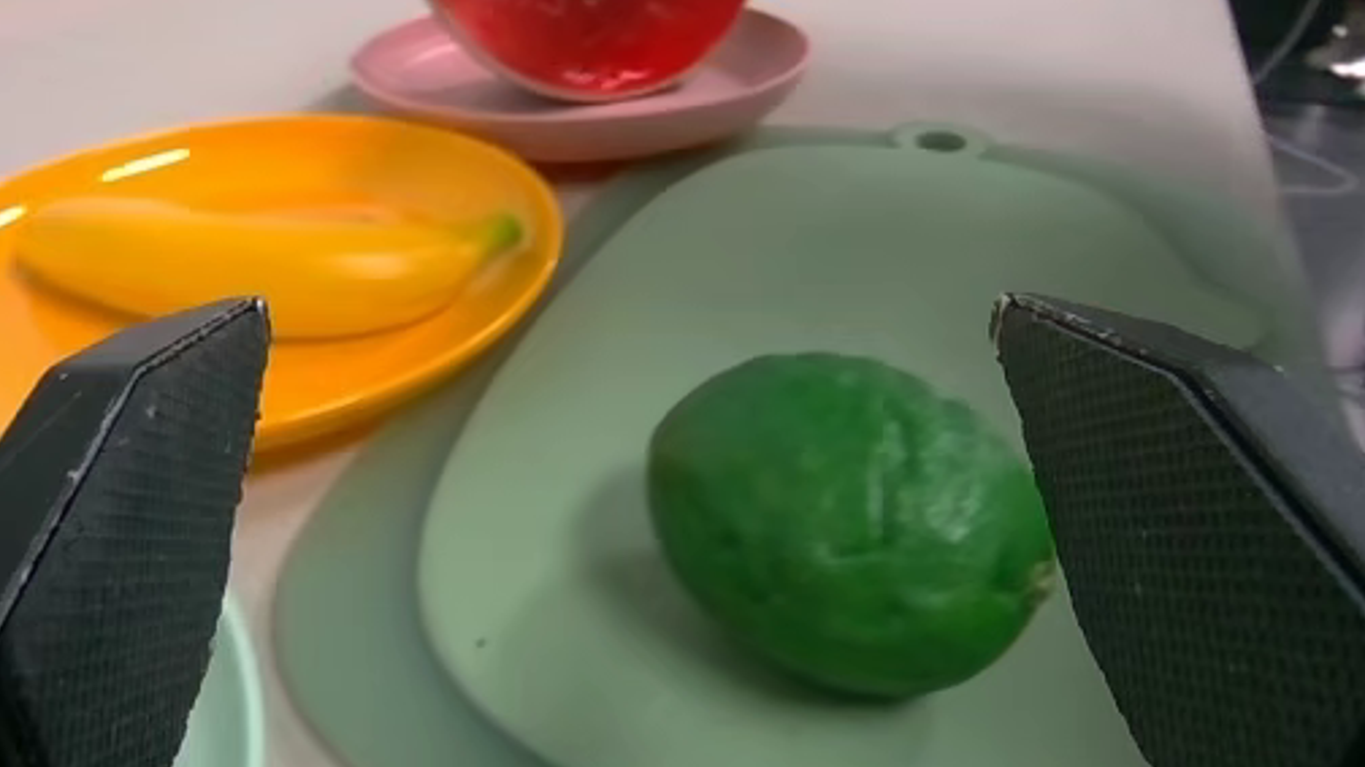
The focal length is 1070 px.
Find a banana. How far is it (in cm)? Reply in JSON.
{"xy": [334, 277], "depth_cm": 28.6}
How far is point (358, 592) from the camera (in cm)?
21.0
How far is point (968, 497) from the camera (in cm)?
16.1
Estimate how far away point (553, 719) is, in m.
0.181
